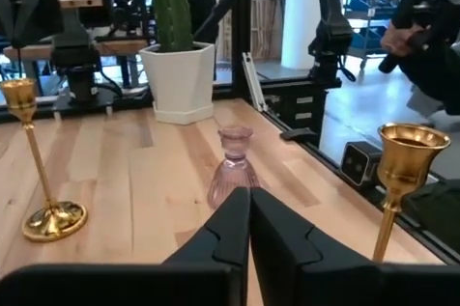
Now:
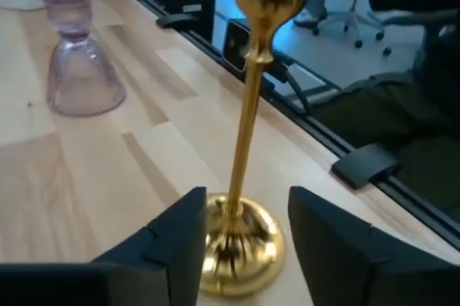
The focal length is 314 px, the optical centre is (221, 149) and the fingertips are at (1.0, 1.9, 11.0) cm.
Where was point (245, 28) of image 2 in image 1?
[365, 153]
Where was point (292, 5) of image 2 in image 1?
[416, 184]
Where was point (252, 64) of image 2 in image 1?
[388, 210]
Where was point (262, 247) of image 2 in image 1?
out of view
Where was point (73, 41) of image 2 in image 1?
[234, 161]
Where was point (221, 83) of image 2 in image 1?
[340, 193]
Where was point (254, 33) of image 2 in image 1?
[390, 195]
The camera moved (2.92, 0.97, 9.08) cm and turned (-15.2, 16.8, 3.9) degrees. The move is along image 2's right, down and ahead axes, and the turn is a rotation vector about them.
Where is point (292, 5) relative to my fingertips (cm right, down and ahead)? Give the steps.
Match in image 1: (416, 184)
Lens distortion: small
With the camera's turn undone = (416, 184) rotated by (15.2, -16.8, -3.9) degrees = (305, 91)
Disparity in y = 91 - 5 = 86 px
Pixels from centre = 91 - 149 = -58 px
Depth = (focal length · move down - pixels from centre · move ahead) / disparity = (314 · 0.97 - (-58) · 9.08) / 86 = (304.58 - (-526.64)) / 86 = 831.22 / 86 = 9.7 cm
Right of the camera = (x - centre x) · depth / focal length = (292 - 221) · 9.7 / 314 = 2.2 cm
Down from the camera = (y - centre y) · depth / focal length = (5 - 149) · 9.7 / 314 = -4.4 cm
Offset = (right, down, depth) - fingertips = (2.2, -4.4, 9.7) - (1.0, 1.9, 11.0) = (1.2, -6.3, -1.3) cm
Between the fingers? no
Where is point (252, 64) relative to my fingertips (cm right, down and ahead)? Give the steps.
Match in image 1: (388, 210)
Lens distortion: small
With the camera's turn undone = (388, 210) rotated by (15.2, -16.8, -3.9) degrees = (282, 116)
Disparity in y = 116 - 64 = 52 px
Pixels from centre = 116 - 149 = -33 px
Depth = (focal length · move down - pixels from centre · move ahead) / disparity = (314 · 0.97 - (-33) · 9.08) / 52 = (304.58 - (-299.64)) / 52 = 604.22 / 52 = 11.6 cm
Right of the camera = (x - centre x) · depth / focal length = (252 - 221) · 11.6 / 314 = 1.1 cm
Down from the camera = (y - centre y) · depth / focal length = (64 - 149) · 11.6 / 314 = -3.1 cm
Offset = (right, down, depth) - fingertips = (1.1, -3.1, 11.6) - (1.0, 1.9, 11.0) = (0.1, -5.0, 0.6) cm
Between the fingers? no
